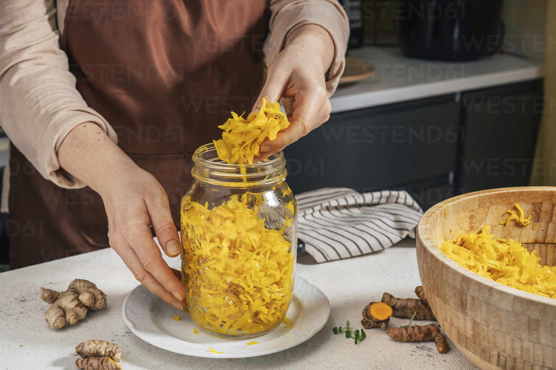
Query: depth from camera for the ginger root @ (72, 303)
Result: approximately 84 cm
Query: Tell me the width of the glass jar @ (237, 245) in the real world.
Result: approximately 10 cm
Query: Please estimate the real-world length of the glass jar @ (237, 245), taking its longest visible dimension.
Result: approximately 16 cm
